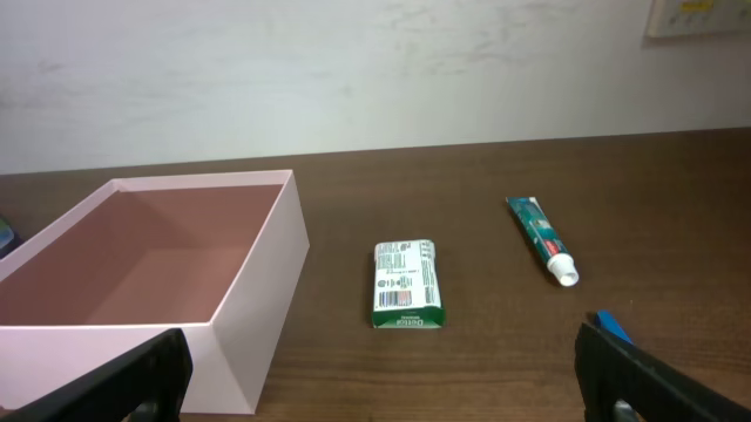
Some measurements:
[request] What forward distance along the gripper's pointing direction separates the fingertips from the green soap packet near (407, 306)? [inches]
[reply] 6 in
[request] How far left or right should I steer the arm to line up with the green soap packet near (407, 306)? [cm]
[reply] 3 cm to the right
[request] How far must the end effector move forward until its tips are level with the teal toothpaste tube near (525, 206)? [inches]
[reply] 12 in
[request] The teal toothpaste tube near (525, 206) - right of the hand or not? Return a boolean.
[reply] True
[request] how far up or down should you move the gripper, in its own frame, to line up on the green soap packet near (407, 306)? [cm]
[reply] 12 cm down
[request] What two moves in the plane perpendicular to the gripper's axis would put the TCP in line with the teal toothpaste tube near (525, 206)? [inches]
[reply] 6 in to the right and 4 in down
